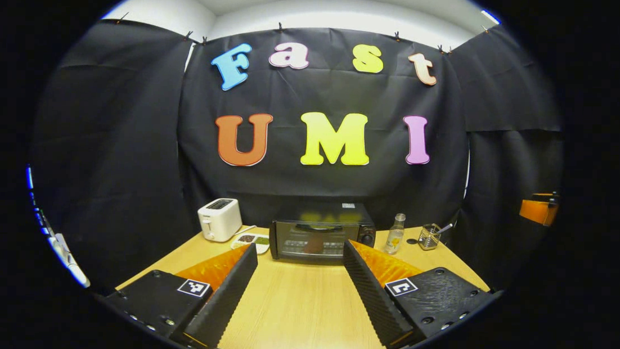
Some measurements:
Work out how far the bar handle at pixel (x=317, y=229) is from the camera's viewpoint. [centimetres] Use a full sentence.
The estimated depth of the bar handle at pixel (x=317, y=229) from the camera is 50.2 cm.
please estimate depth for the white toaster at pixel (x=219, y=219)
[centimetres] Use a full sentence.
Along the camera's viewing axis, the white toaster at pixel (x=219, y=219) is 59.4 cm out.
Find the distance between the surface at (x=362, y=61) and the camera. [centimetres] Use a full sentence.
Seen from the camera, the surface at (x=362, y=61) lies at a depth of 75.0 cm.
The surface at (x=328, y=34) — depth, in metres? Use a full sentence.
In camera coordinates, the surface at (x=328, y=34) has a depth of 0.713 m.
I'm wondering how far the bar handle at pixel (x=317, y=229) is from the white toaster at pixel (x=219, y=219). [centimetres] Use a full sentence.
Taking depth into account, the white toaster at pixel (x=219, y=219) and the bar handle at pixel (x=317, y=229) are 36.9 cm apart.
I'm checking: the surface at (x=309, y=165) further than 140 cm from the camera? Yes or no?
no
